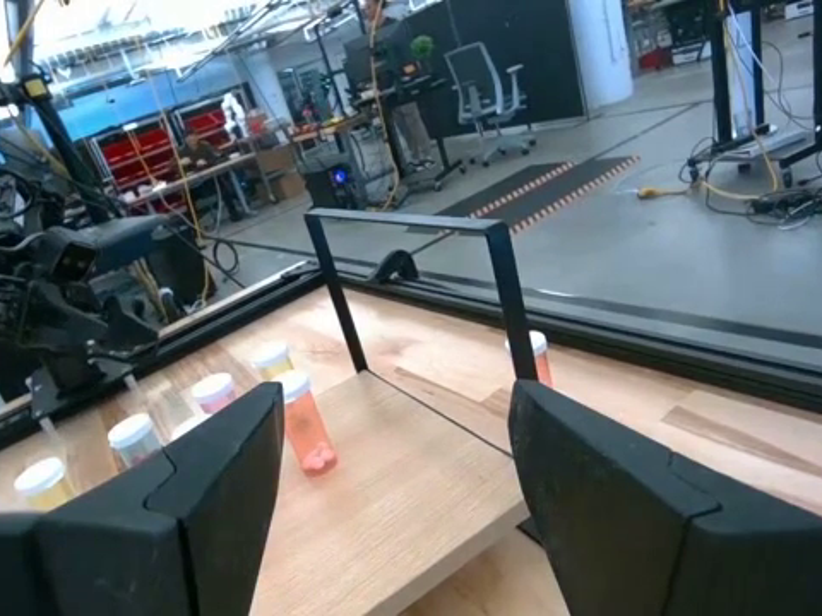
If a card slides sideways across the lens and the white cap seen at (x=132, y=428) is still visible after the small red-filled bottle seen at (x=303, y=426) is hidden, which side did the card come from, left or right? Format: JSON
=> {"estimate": "right"}
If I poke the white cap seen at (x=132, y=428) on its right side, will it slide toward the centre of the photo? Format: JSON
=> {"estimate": "no"}
